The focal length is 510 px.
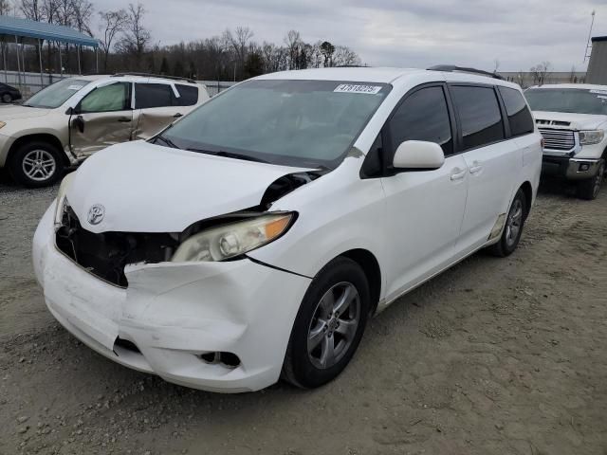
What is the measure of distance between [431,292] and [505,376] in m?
1.30

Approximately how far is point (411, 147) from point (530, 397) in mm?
1641

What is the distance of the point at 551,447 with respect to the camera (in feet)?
8.51

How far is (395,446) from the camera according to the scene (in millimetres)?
2529

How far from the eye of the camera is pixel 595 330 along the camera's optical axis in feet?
12.8

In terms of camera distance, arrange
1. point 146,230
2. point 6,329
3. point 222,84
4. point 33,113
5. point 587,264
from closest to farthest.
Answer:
point 146,230
point 6,329
point 587,264
point 33,113
point 222,84

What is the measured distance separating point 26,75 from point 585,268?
3341 centimetres

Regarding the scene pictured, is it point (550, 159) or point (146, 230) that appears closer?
point (146, 230)

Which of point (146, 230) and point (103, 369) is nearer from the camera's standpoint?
point (146, 230)

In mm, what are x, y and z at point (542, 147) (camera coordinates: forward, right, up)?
(5543, 2617, 879)

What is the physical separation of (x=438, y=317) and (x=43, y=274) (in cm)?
280

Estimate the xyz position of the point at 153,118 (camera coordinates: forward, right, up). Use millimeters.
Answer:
(8492, -2527, 1825)

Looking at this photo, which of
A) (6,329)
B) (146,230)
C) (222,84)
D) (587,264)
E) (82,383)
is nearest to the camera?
(146,230)

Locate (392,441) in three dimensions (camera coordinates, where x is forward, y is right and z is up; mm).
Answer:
(2566, 450, -1086)

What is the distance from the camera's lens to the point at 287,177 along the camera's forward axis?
2697mm

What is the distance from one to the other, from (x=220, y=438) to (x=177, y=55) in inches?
2752

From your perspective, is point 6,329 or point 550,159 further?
point 550,159

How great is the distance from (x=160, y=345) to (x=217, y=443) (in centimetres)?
61

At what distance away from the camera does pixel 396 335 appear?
3.64 meters

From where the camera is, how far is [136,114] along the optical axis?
8.34 m

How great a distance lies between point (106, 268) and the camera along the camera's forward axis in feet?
8.41

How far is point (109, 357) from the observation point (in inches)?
99.0

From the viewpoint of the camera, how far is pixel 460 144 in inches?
154
